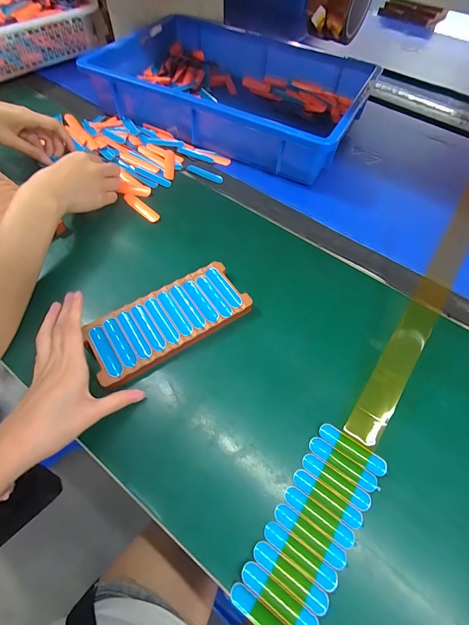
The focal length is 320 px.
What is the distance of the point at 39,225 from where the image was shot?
0.348 m

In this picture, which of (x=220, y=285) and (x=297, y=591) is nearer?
(x=297, y=591)

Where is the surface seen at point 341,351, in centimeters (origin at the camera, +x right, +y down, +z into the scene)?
(11.4, 4.2, 34.2)

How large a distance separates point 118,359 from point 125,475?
105 mm

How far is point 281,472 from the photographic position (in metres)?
0.281

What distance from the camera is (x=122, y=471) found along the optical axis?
28.1cm

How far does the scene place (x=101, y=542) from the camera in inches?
31.00

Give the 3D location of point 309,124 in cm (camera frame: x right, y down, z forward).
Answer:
(13.9, -34.6, 58.5)

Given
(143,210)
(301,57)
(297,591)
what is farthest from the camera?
(301,57)

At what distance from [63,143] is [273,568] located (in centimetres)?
60.3

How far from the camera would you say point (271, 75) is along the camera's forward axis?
0.632 metres

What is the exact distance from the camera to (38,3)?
60.2cm

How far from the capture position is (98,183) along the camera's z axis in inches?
16.64

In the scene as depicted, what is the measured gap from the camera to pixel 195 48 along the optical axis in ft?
2.168

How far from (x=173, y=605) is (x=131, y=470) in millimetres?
254

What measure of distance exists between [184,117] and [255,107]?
144 mm

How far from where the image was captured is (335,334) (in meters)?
0.354

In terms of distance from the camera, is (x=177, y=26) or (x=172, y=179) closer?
(x=172, y=179)

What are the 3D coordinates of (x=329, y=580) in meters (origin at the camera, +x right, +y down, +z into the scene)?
(0.072, 0.202, 0.241)

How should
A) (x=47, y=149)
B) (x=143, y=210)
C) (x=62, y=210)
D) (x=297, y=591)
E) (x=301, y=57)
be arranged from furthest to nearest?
(x=301, y=57), (x=47, y=149), (x=143, y=210), (x=62, y=210), (x=297, y=591)

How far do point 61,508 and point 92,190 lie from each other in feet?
2.395

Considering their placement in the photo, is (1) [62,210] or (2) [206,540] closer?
(2) [206,540]

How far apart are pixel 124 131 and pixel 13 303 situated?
35.0cm
